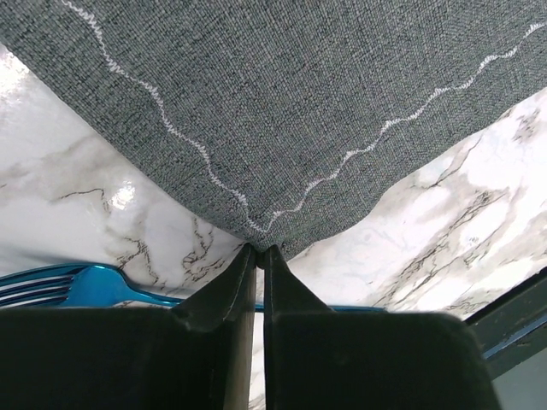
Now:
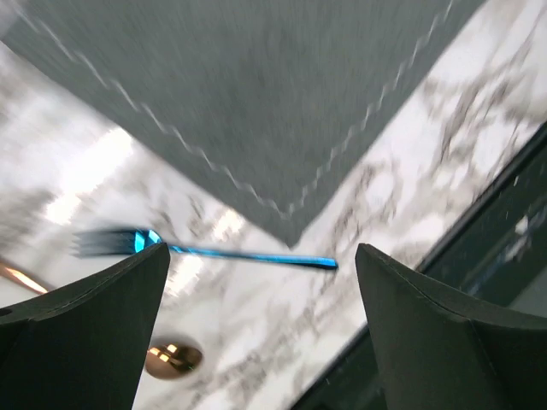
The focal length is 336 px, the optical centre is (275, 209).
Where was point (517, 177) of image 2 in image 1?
out of view
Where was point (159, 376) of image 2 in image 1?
out of view
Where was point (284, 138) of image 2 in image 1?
[387, 133]
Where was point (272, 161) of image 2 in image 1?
[353, 169]
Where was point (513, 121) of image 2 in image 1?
out of view
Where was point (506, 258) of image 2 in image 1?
out of view
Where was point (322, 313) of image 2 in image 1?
hidden
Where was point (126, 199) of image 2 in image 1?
[61, 212]
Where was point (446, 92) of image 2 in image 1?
out of view
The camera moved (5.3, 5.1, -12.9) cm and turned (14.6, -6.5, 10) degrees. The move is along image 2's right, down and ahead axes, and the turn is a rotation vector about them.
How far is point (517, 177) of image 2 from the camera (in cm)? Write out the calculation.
In image 1: out of view, so can't triangulate
Depth ≈ 34.2 cm
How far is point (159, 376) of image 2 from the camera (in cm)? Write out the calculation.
In image 1: out of view, so can't triangulate
Depth ≈ 28.4 cm
